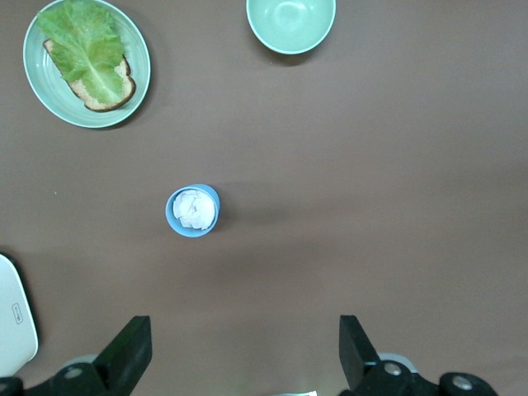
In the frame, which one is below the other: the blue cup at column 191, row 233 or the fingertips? the fingertips
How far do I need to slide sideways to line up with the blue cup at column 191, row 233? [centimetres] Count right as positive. -10.8
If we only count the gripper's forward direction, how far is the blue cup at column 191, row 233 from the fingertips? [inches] 13.3
